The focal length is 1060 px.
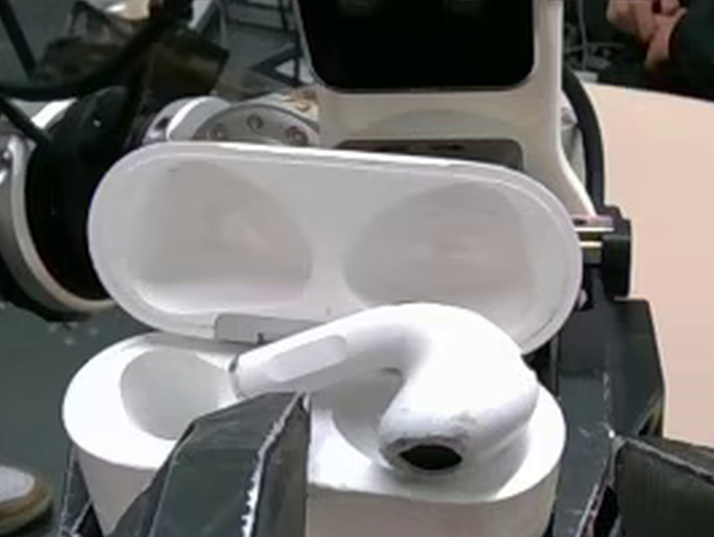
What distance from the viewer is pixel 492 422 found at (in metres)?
0.106

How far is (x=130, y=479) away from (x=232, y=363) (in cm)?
1.8

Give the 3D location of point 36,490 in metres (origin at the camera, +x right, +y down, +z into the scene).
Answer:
(-0.384, 0.267, 1.269)

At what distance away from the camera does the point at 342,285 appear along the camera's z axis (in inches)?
5.07

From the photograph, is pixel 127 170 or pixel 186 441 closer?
pixel 186 441

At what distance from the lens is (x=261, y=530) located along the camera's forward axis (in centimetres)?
6.9

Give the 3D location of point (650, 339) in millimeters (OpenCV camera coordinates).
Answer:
(48, 12, 171)

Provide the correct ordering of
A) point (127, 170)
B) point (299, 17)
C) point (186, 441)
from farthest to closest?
point (299, 17), point (127, 170), point (186, 441)

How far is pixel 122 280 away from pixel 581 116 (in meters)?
0.160

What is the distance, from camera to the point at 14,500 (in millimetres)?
1247

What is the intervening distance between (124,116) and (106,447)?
22.0cm

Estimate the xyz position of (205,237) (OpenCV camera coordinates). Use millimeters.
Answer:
(-18, -3, 129)

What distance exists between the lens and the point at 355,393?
0.116 metres

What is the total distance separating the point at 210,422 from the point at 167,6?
0.713 ft

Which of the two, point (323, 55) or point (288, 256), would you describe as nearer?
point (288, 256)

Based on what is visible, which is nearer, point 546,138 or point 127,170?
point 127,170

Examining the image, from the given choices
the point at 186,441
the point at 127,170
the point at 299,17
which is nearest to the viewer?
the point at 186,441

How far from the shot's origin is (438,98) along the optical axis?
7.37 inches

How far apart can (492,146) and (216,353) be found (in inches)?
3.21

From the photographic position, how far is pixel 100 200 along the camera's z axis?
128 mm

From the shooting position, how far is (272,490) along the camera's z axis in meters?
0.075

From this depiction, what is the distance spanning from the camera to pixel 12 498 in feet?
4.093
